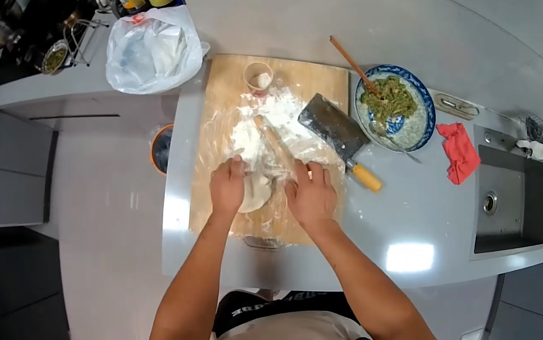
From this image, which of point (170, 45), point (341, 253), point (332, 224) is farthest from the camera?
point (170, 45)

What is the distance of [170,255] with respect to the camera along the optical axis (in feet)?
1.904

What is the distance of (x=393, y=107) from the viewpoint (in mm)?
615

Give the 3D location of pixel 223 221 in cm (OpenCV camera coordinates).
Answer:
(-8.8, 9.5, 46.6)

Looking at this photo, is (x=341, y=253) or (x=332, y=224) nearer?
(x=341, y=253)

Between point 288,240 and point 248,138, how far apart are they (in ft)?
0.847

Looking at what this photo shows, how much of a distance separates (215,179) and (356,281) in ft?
1.093

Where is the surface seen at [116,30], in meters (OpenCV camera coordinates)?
(-0.451, -0.402, 0.570)

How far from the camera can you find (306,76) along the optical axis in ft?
2.081

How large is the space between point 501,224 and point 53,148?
2678mm

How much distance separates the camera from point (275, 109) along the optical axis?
0.622 metres

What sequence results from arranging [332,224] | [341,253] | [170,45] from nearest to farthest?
[341,253]
[332,224]
[170,45]

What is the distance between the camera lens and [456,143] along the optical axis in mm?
631

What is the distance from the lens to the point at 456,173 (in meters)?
0.622

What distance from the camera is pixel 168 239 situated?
1.943 feet

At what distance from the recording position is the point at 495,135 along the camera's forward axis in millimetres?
656

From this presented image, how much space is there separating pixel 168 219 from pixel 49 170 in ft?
4.977

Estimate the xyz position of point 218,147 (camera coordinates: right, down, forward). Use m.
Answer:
(-0.126, -0.054, 0.607)

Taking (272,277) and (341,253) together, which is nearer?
(341,253)

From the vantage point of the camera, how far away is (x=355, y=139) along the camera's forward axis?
0.611m

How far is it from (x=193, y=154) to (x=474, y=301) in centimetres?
233.8

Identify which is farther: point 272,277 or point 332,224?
point 272,277

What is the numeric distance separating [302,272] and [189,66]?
580mm
